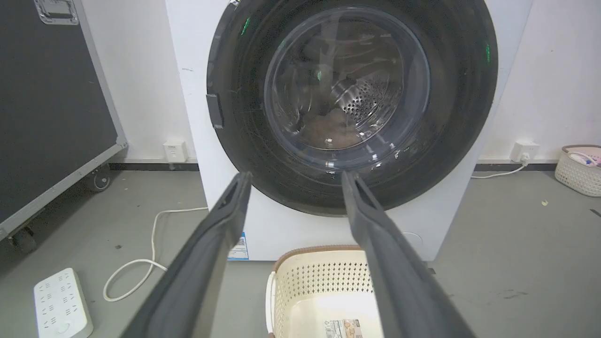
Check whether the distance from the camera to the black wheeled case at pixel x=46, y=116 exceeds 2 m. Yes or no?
no
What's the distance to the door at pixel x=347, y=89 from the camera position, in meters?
I'd say 0.47 m.
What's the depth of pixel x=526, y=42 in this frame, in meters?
I'd estimate 0.84 m.
